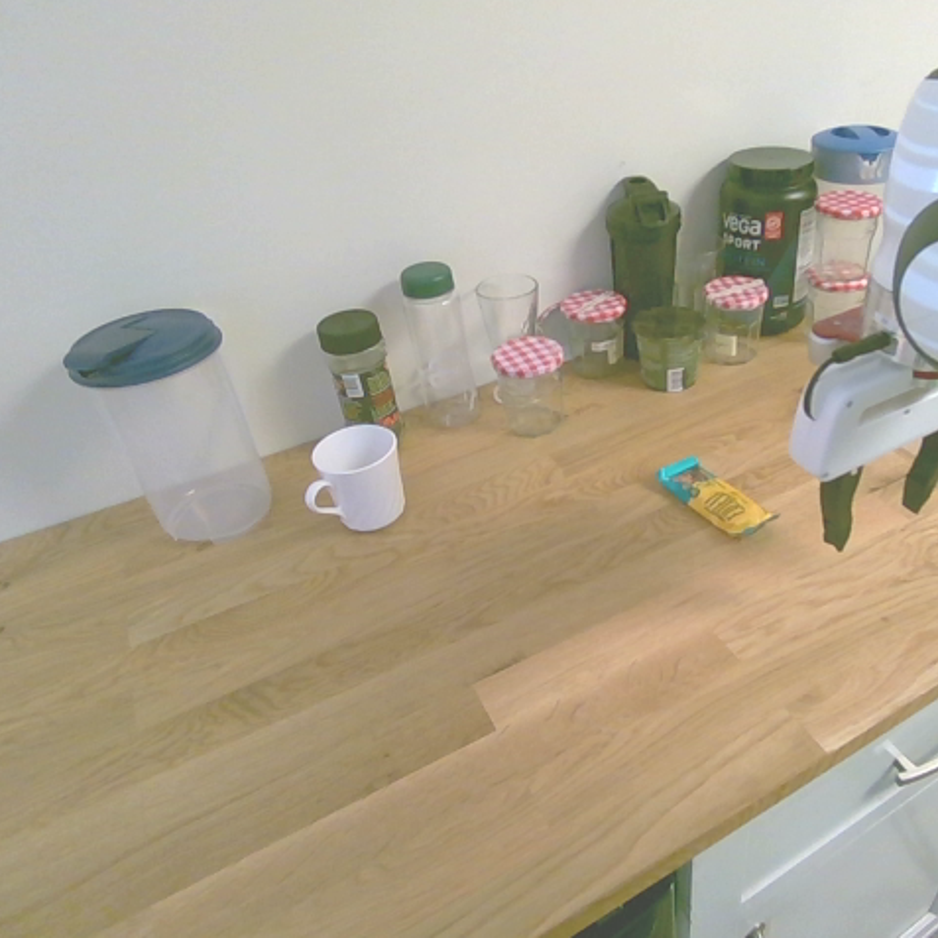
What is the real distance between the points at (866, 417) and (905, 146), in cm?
17.2
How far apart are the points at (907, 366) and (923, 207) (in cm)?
10.9
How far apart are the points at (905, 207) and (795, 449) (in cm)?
17.0
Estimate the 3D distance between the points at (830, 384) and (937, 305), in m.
0.137
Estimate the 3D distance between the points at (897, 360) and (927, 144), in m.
0.135
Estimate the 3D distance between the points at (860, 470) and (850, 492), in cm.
1.9
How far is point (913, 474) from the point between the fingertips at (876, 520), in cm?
4.9
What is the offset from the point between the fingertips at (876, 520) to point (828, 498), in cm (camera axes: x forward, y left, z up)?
-4.3, 5.3, 2.0
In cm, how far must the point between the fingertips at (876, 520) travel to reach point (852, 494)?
7.7
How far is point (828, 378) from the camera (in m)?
0.505
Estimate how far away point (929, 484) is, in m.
0.632
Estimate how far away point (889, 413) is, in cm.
53.7
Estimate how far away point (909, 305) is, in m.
0.389
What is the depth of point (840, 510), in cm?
59.3
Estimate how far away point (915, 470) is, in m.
0.640
